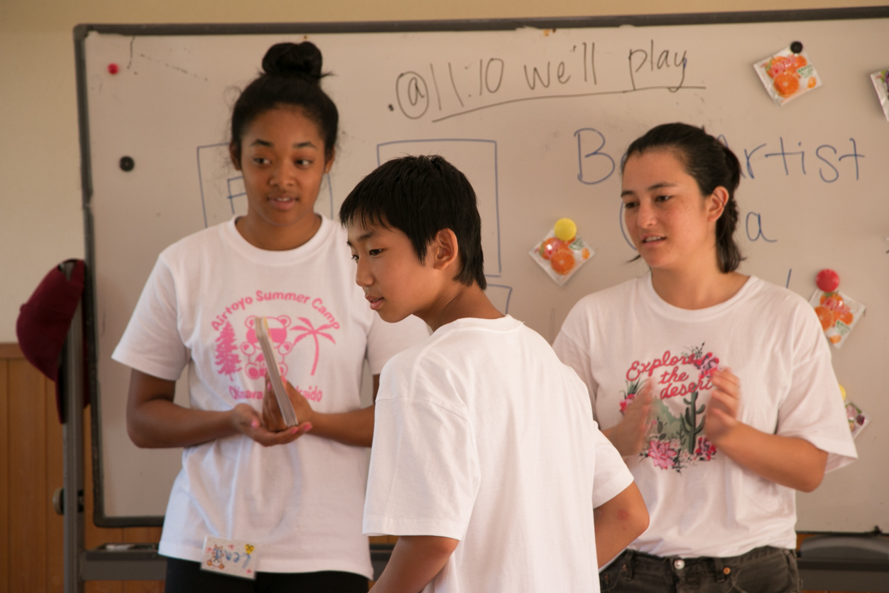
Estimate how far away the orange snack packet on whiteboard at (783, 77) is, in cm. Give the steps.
Edges: (764, 86), (811, 60)
True size ≈ 9.3 cm
Apparent size = √((811 - 764)² + (86 - 60)²) = 54 px
Focal length ≈ 3100 px
Distance = focal length · true size / apparent size = 3100 · 9.3 / 54 = 533.9 cm
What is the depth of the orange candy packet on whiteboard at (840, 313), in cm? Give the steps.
Edges: (816, 276), (855, 324)
True size ≈ 10.7 cm
Apparent size = √((855 - 816)² + (324 - 276)²) = 62 px
Distance = focal length · true size / apparent size = 3100 · 10.7 / 62 = 535.0 cm
